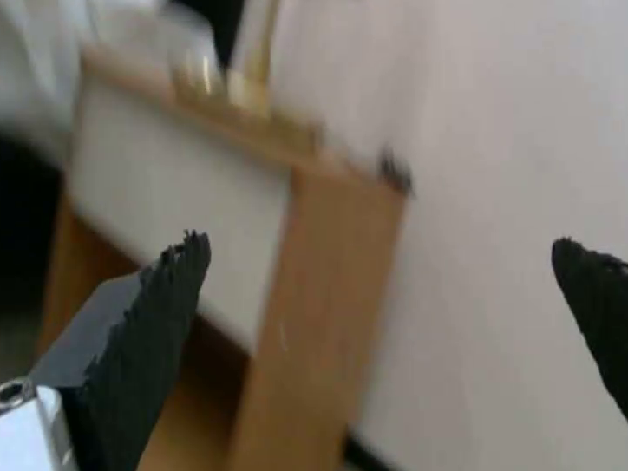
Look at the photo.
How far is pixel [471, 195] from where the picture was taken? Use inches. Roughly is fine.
29
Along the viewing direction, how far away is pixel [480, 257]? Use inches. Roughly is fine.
29
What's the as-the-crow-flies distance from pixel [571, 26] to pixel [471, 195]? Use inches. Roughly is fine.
10
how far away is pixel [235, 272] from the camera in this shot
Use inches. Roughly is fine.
19
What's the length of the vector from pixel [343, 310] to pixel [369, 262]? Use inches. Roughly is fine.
3
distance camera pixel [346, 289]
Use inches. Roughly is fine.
24
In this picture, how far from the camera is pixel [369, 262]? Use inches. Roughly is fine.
26
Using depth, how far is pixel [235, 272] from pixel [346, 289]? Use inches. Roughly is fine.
7
